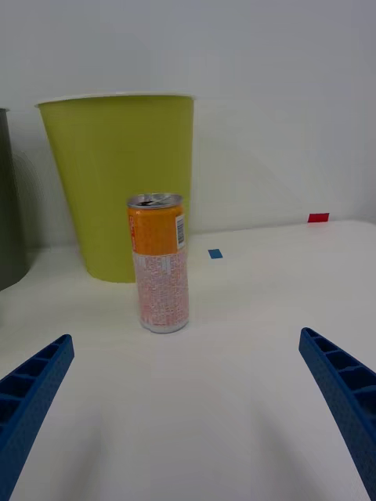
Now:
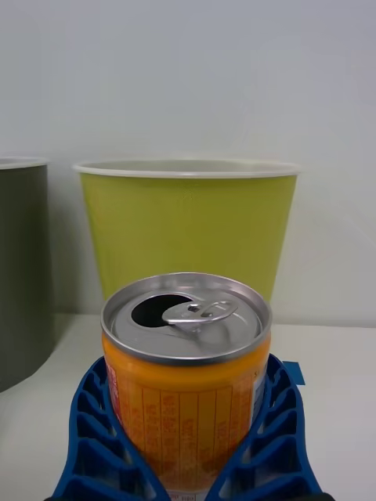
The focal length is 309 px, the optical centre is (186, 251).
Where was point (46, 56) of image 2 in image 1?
out of view
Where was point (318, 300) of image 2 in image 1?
[231, 210]
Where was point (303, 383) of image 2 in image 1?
[221, 257]
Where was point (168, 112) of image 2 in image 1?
[97, 68]
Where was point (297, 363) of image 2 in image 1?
[218, 249]
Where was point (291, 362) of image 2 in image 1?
[214, 249]
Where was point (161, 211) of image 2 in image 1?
[104, 122]
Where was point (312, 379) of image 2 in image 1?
[228, 254]
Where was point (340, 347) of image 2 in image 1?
[248, 238]
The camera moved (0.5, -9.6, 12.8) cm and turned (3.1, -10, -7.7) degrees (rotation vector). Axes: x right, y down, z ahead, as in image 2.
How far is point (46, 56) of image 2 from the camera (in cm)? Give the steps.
Same point in image 1: out of view, so can't triangulate
Estimated depth ≈ 33.8 cm
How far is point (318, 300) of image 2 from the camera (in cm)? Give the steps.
Same point in image 1: (231, 210)
Lens distortion: small
With the camera's turn undone = (231, 210) rotated by (-3.1, 10, 7.7) degrees = (292, 236)
Parallax in y = 236 − 300 = -64 px
Pixels from centre = 236 − 251 = -15 px
Depth = (focal length × move down − pixels from centre × move ahead) ÷ parallax = (309 × (-9.6) − (-15) × 12.8) ÷ (-64) = (-2966.4 − (-192)) ÷ (-64) = -2774.4 ÷ (-64) = 43.4 cm
